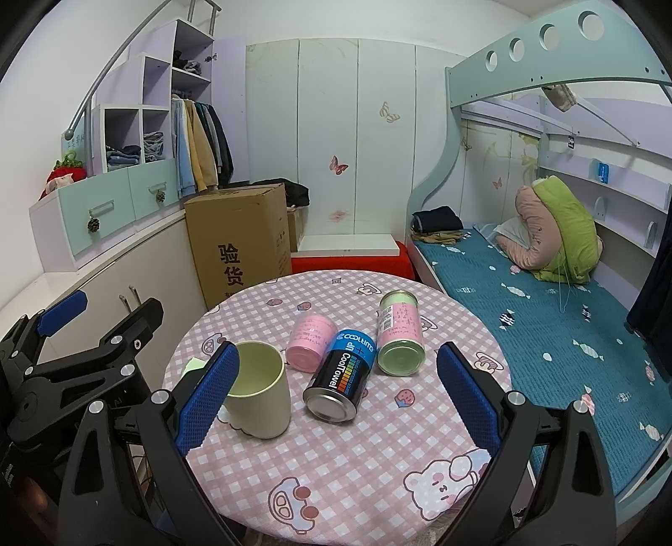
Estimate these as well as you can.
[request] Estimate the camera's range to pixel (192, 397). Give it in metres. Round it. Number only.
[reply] 0.07
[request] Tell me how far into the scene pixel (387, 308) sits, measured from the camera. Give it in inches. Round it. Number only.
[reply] 16
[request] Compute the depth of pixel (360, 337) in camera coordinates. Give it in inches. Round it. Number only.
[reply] 13
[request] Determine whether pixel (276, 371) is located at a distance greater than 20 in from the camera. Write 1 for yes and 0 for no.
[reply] 0
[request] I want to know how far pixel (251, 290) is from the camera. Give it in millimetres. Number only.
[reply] 579
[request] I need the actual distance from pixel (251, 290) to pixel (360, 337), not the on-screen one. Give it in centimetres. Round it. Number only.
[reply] 34
